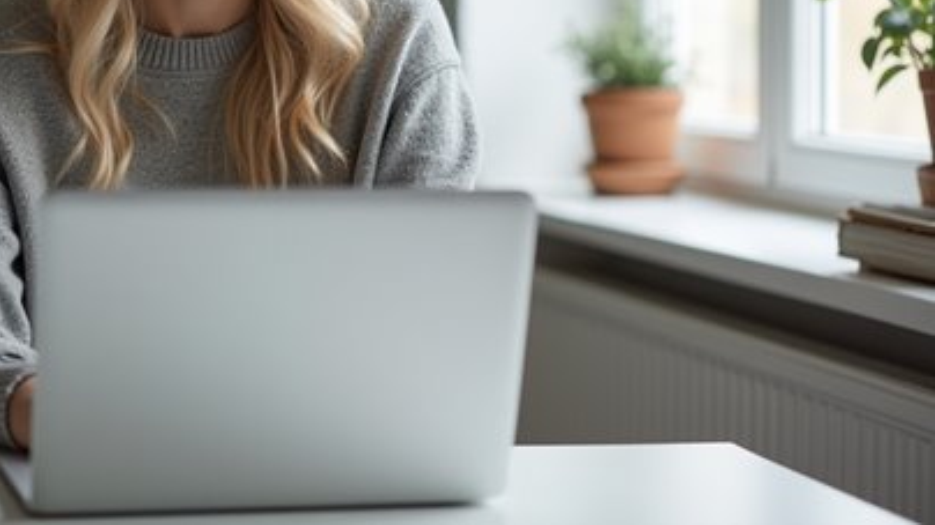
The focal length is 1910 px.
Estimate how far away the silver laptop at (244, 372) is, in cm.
118.2
